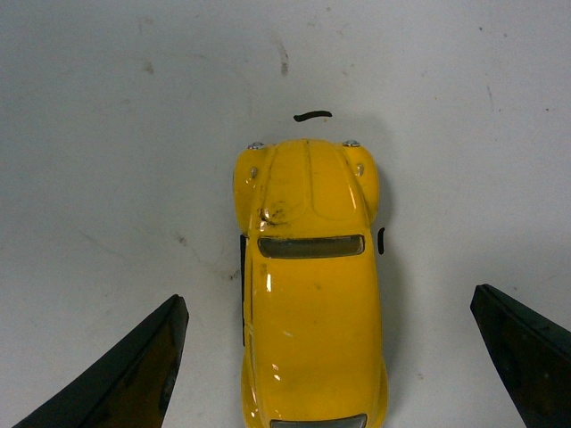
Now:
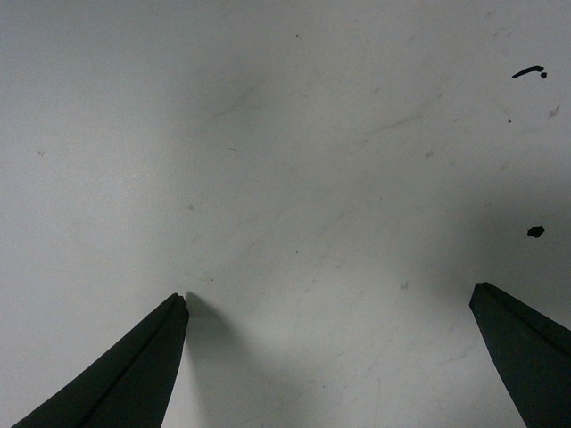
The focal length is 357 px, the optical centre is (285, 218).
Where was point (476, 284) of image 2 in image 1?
on the gripper
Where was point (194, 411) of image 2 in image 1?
out of view
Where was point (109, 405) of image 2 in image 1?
on the gripper
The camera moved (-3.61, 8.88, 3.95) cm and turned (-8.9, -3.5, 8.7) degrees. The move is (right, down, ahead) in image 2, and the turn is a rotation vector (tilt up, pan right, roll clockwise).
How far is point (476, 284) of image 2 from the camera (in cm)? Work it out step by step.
Match in image 1: it moves with the camera, so can't triangulate
Depth by eye ≈ 9.5 cm
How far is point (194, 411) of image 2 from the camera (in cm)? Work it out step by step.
Match in image 1: out of view, so can't triangulate
Depth by eye ≈ 10.6 cm
